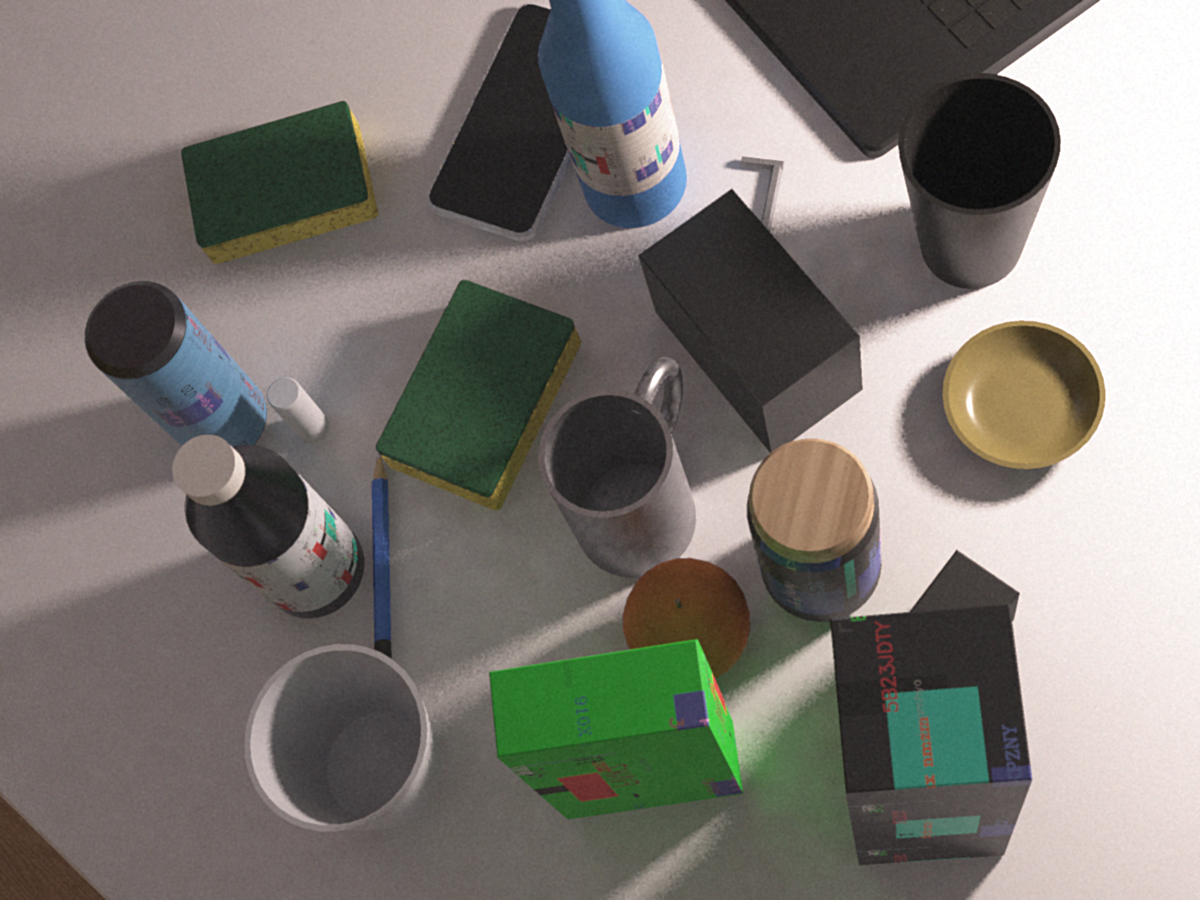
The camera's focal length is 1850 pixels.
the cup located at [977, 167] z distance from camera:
38.8 in
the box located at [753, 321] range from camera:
36.7 in
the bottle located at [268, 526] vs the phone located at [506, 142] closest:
The bottle
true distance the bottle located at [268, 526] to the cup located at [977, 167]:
16.5 in
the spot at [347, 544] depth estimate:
38.2 in
